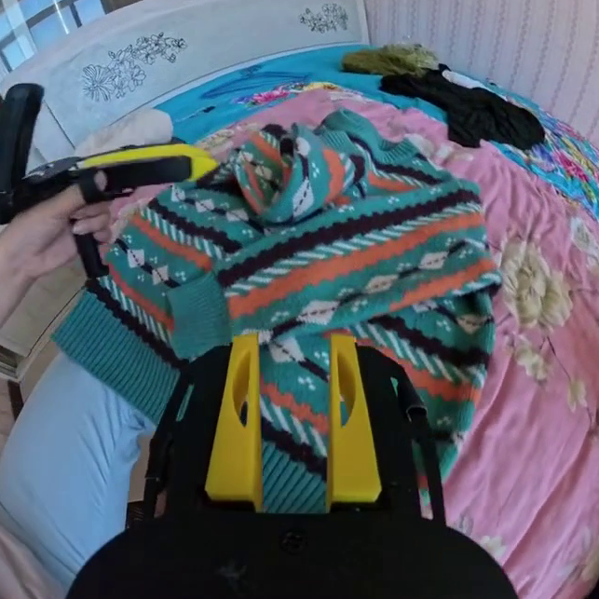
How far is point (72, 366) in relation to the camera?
30.5cm

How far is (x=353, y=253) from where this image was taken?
33.1 cm

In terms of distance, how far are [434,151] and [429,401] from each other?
21.78 inches

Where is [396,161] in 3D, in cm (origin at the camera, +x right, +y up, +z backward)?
(18.9, 27.6, -46.5)

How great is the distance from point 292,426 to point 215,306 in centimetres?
17.1

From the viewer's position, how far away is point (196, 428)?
69mm

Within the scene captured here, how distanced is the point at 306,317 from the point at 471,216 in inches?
12.26

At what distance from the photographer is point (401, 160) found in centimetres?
46.5

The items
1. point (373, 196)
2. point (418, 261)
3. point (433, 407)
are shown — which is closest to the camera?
point (433, 407)

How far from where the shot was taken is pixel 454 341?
280mm

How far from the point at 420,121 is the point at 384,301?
0.633 meters

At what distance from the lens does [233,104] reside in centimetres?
78.4

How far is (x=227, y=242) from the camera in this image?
375mm

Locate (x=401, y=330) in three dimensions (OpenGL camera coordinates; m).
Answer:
(0.119, -0.034, -0.292)

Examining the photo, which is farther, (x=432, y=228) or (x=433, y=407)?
(x=432, y=228)

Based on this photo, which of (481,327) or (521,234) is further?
(521,234)

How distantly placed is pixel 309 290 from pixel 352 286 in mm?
53

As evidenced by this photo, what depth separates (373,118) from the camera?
0.594 meters

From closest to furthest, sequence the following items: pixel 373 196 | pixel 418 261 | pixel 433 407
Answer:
pixel 433 407 < pixel 418 261 < pixel 373 196

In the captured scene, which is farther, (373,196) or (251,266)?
(373,196)

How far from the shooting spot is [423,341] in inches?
11.18

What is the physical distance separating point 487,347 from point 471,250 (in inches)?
5.19

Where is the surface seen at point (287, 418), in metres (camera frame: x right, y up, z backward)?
(-0.012, -0.122, -0.249)
